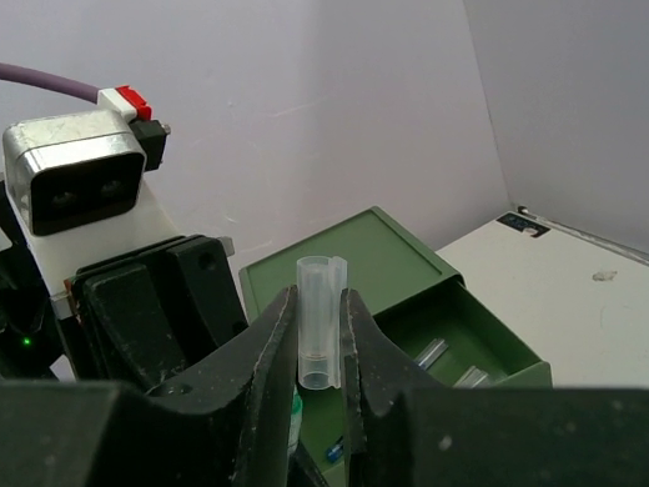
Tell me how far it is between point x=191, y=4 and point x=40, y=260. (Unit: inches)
23.4 in
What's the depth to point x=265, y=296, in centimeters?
51.0 cm
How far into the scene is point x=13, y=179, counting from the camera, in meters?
0.176 m
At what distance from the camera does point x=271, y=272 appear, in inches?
21.5 in
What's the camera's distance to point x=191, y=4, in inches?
26.6 in
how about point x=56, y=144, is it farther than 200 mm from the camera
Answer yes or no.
no
